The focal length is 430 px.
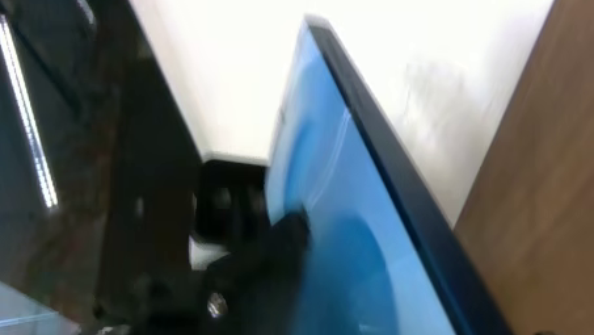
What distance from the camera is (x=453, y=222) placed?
734 mm

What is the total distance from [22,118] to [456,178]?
264.2 centimetres

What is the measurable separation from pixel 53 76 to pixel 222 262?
299.0 cm

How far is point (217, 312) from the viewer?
0.15 meters

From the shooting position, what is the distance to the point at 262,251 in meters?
0.14

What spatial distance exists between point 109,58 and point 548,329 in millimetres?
3101

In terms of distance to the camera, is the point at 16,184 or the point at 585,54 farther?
the point at 16,184

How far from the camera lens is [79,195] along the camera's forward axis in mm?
2664

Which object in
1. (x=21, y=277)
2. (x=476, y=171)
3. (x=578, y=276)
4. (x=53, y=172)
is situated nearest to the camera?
(x=578, y=276)

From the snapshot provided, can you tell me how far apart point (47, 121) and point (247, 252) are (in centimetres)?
289.4

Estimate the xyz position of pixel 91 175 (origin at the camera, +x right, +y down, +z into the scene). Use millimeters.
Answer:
(-1250, 53, 2738)

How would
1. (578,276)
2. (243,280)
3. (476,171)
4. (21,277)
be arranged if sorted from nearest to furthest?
1. (243,280)
2. (578,276)
3. (476,171)
4. (21,277)

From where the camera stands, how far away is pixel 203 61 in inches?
16.48

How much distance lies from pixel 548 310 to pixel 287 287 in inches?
18.18

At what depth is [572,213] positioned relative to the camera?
0.40m

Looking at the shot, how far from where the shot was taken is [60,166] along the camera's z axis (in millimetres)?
2635

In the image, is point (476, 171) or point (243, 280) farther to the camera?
point (476, 171)

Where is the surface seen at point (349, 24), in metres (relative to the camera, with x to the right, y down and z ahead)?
(0.049, -0.131, 0.396)

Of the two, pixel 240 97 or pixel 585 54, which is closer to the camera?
pixel 585 54

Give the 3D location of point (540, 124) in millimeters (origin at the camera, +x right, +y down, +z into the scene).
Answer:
(264, -47, 438)

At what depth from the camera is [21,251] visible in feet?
7.89

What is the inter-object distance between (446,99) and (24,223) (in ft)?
8.48

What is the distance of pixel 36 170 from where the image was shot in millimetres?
2541
